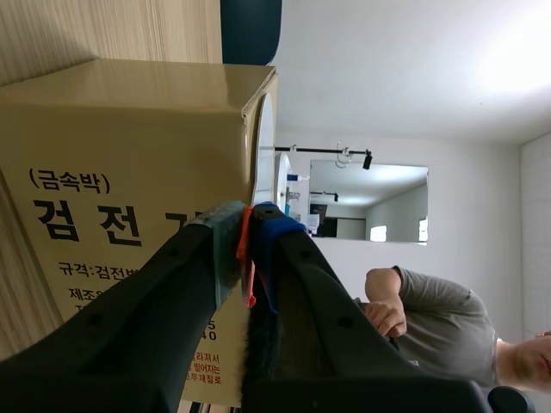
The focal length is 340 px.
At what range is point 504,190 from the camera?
96.16 inches

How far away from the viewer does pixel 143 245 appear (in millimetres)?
143

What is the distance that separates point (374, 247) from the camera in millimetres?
2536

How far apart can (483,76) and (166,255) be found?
2.04 meters

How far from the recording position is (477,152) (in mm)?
2493

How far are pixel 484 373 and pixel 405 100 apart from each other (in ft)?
5.16

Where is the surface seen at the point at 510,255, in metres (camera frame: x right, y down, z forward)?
(1.649, 0.370, 2.388)

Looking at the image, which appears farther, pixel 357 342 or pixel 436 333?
pixel 436 333

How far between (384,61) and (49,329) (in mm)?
1798

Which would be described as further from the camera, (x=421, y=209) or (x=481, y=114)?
(x=421, y=209)

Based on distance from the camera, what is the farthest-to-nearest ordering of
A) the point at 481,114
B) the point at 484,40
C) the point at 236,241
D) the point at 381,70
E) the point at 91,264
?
the point at 481,114 → the point at 381,70 → the point at 484,40 → the point at 91,264 → the point at 236,241

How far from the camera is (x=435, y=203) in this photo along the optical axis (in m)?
2.50

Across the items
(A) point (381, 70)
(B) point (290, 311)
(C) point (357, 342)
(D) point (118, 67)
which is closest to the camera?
(C) point (357, 342)

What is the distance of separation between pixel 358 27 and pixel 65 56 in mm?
1514

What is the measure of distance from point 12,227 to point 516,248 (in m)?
2.90

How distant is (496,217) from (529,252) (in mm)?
314

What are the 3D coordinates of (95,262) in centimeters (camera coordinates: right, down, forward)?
(-8.3, 2.6, 15.0)

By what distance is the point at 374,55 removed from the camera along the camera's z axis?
5.336ft

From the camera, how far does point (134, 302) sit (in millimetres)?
67

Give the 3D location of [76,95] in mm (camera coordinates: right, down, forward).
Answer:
(-76, -41, 124)

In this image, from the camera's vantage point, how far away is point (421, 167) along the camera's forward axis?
2.54m

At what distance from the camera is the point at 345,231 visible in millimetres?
2967

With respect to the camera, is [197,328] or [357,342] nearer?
[357,342]
